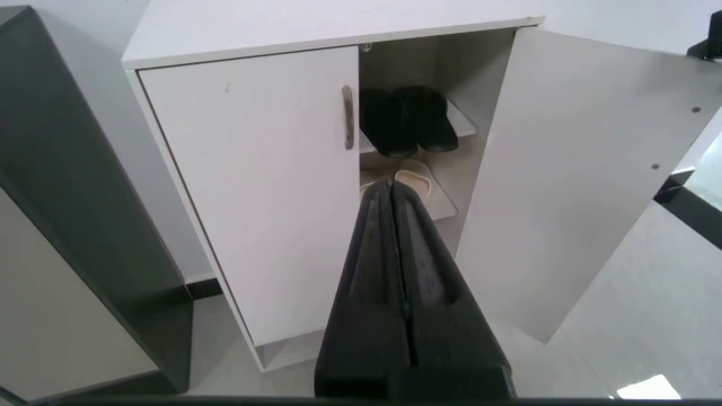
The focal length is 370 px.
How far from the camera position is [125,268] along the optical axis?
2.214 feet

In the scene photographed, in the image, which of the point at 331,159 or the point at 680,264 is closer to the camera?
the point at 331,159

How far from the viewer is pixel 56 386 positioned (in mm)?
709

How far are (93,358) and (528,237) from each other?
31.96 inches

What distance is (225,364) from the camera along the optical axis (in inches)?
36.00

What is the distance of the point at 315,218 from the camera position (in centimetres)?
58.7

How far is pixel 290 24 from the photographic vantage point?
17.22 inches

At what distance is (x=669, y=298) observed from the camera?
1039mm

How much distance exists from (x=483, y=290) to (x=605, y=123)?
1.464 ft

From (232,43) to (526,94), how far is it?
0.39m

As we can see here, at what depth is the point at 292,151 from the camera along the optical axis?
1.618ft

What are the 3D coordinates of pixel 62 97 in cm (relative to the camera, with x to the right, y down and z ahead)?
(-44.3, -16.7, 56.6)

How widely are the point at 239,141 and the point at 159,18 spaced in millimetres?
189

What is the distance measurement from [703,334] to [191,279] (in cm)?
134.5

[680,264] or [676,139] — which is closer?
[676,139]

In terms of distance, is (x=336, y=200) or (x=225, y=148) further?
(x=336, y=200)

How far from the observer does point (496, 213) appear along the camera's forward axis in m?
0.68

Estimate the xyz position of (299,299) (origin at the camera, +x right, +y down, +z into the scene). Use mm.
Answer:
(-111, 174, 721)

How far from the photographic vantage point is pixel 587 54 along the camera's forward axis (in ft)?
1.49

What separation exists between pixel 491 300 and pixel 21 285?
0.83 meters

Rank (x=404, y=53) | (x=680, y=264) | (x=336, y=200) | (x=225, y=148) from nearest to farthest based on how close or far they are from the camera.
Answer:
(x=225, y=148)
(x=336, y=200)
(x=404, y=53)
(x=680, y=264)

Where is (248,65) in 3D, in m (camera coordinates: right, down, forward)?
(-0.117, -0.154, 0.405)

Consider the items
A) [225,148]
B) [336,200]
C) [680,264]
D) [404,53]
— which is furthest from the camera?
[680,264]
